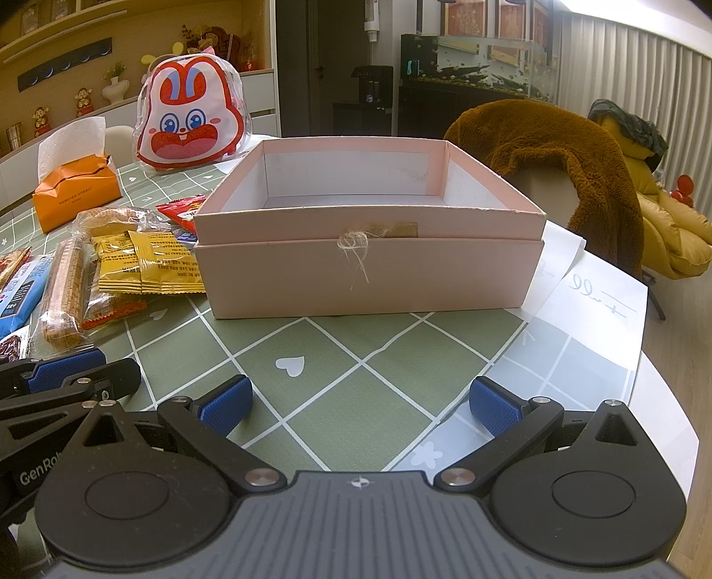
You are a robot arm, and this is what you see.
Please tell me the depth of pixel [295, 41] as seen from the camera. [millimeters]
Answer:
2327 mm
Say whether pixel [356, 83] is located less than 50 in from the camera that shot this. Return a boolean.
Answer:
false
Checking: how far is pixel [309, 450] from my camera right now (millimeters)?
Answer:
131 mm
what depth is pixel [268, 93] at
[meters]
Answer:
1.252 m
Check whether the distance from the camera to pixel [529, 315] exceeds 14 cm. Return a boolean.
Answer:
true
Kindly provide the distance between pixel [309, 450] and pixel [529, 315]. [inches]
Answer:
6.3 in
